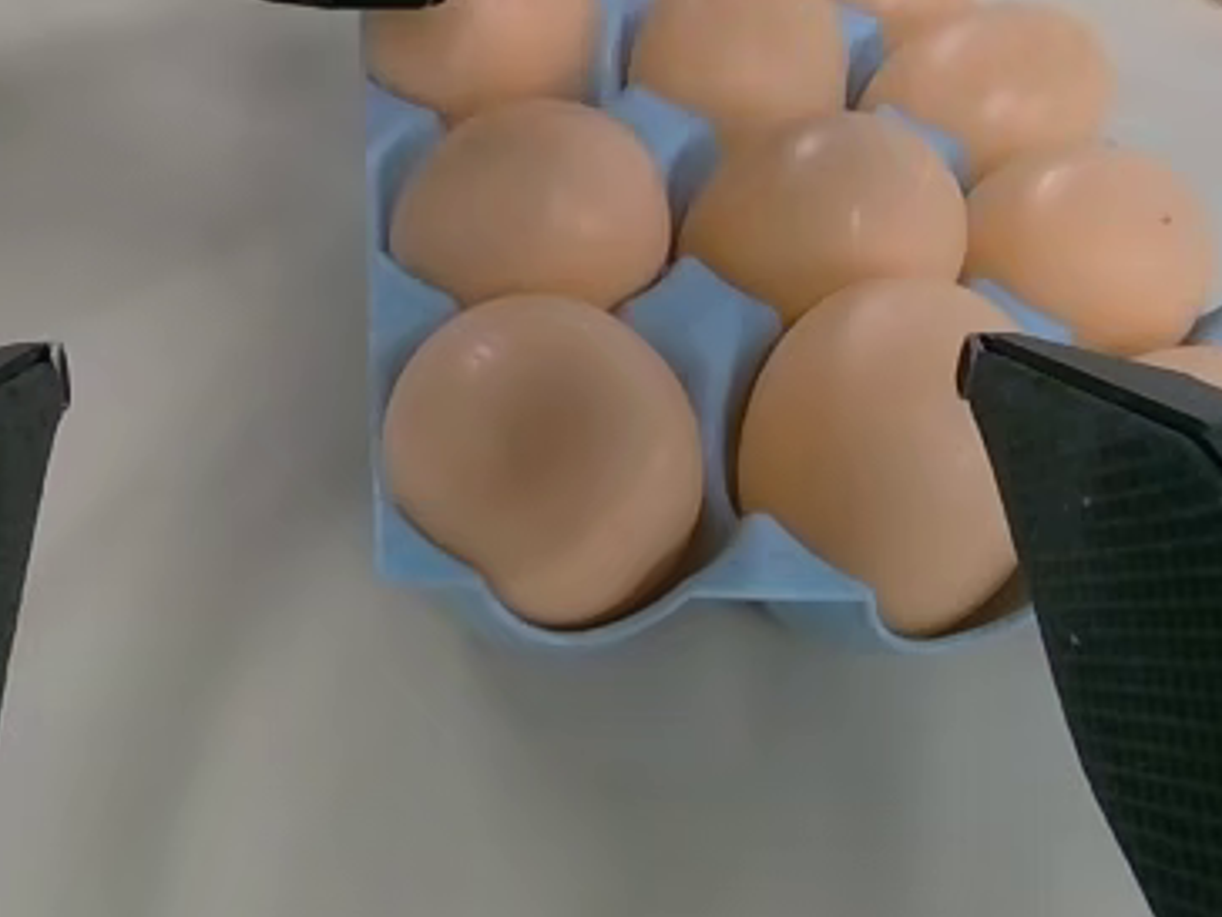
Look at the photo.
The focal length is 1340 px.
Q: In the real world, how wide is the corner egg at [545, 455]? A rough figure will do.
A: Approximately 4 centimetres.
